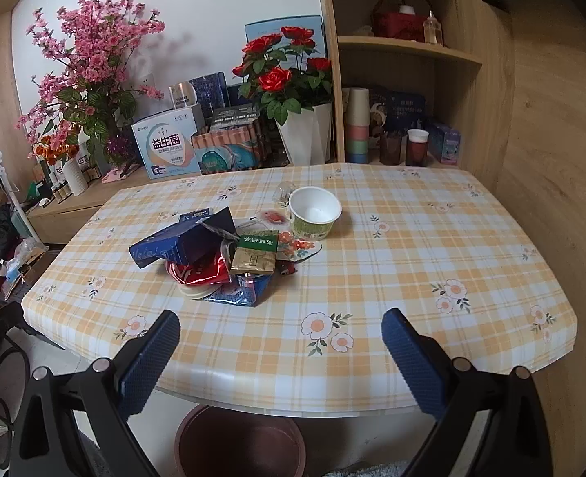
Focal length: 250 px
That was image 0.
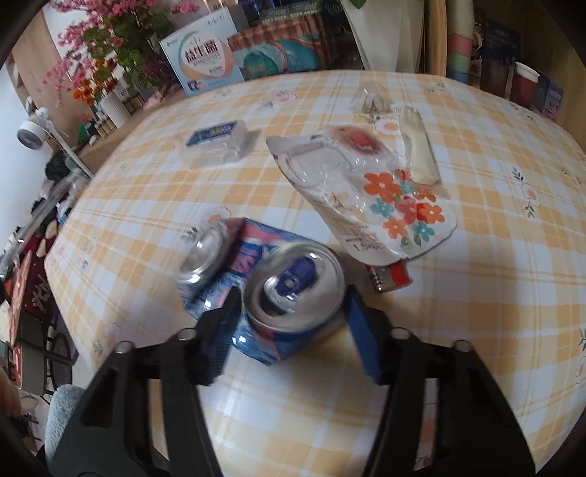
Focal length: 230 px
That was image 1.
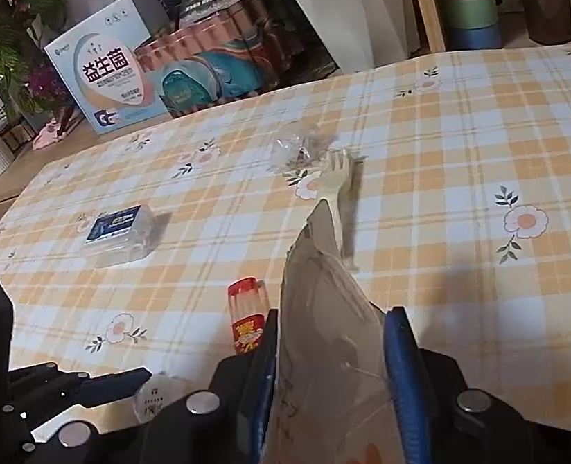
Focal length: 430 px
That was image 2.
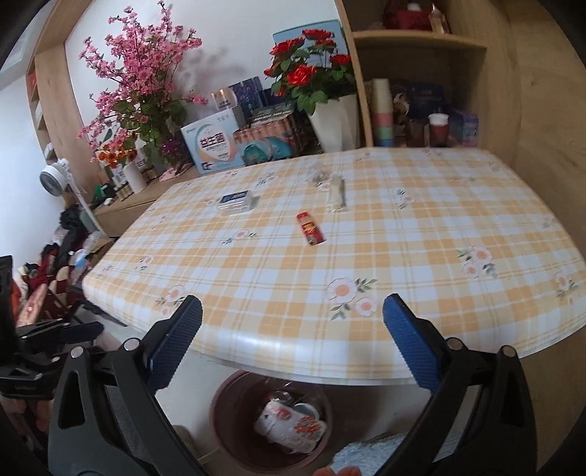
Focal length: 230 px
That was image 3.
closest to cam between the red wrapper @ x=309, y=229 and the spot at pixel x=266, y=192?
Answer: The red wrapper @ x=309, y=229
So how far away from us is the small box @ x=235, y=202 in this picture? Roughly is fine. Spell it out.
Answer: Forty-seven centimetres
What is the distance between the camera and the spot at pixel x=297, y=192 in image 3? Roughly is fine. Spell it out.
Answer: Forty-nine centimetres
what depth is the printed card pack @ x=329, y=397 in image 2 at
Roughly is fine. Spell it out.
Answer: Nine centimetres
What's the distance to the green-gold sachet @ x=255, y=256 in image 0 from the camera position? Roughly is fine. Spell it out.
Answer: Thirty-three centimetres
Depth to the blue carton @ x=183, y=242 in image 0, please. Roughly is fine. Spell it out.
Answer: Thirty centimetres
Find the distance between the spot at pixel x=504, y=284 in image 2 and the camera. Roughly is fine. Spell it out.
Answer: Twenty-three centimetres
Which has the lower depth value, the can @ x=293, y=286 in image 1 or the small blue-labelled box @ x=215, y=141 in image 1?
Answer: The can
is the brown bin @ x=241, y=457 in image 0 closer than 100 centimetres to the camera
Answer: Yes
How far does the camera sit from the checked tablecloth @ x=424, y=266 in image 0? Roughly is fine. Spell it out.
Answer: Thirty-five centimetres
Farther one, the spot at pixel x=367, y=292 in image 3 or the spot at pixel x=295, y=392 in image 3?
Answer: The spot at pixel x=295, y=392 in image 3
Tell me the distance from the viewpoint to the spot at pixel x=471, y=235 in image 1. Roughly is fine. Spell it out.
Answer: Thirteen centimetres
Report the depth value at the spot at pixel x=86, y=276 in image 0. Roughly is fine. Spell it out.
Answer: Forty-one centimetres
